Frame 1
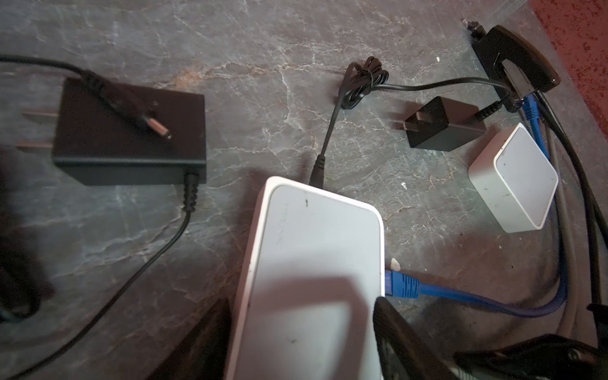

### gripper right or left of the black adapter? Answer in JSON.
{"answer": "right"}

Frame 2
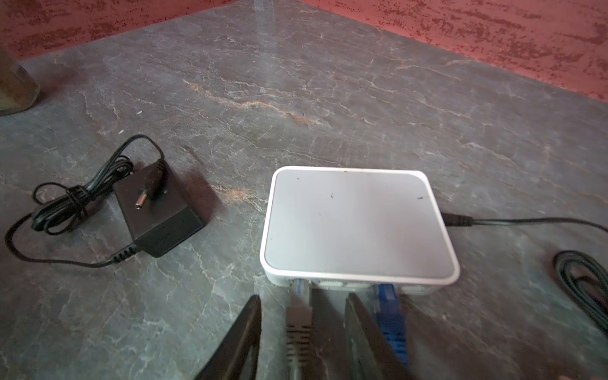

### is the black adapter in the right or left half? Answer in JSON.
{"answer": "left"}

